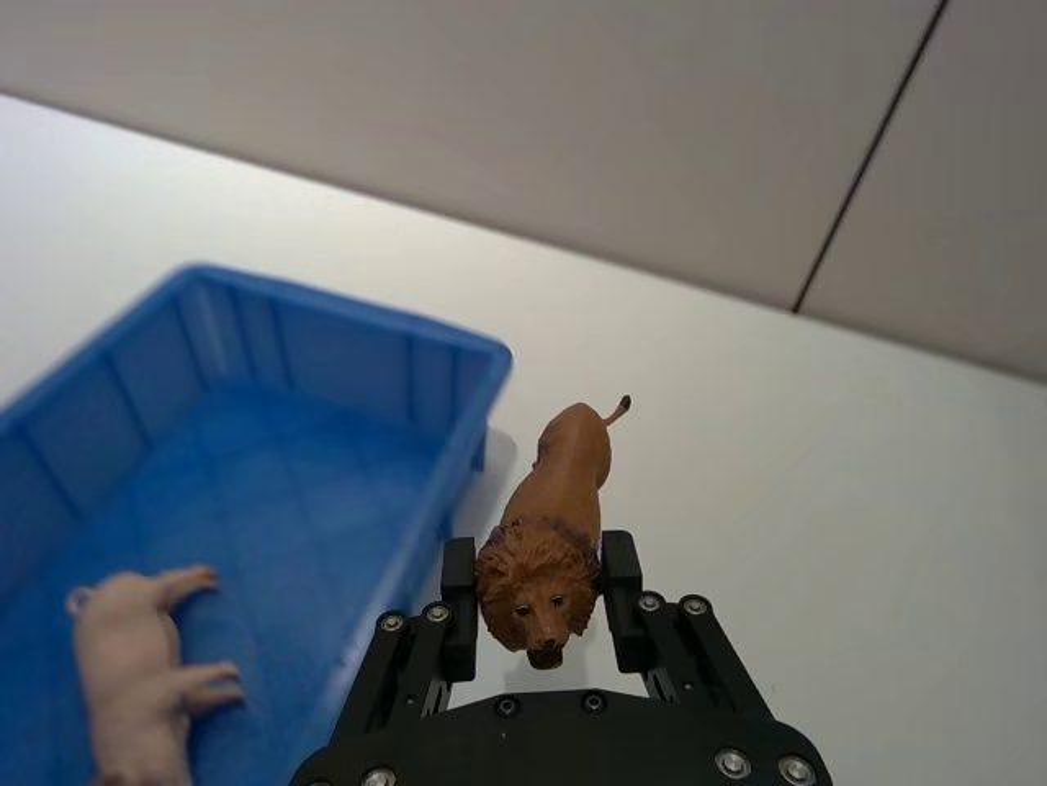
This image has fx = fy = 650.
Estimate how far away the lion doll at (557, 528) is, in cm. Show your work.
True size ≈ 2.6 cm
Endpoints: (500, 519), (600, 535)
Size in pixels = sqrt((600 - 500)^2 + (535 - 519)^2) = 101 px
Distance = focal length * true size / size in pixels = 650 * 2.6 / 101 = 16.7 cm
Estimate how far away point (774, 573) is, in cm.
31.6
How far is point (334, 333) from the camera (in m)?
0.325
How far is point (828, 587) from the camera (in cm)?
31.3
